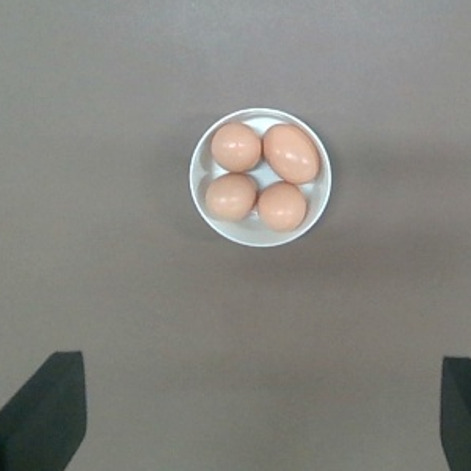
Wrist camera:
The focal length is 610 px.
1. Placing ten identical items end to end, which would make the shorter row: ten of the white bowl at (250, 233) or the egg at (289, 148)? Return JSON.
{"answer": "the egg"}
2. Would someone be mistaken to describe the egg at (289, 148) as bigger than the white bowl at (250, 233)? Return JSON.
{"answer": "yes"}
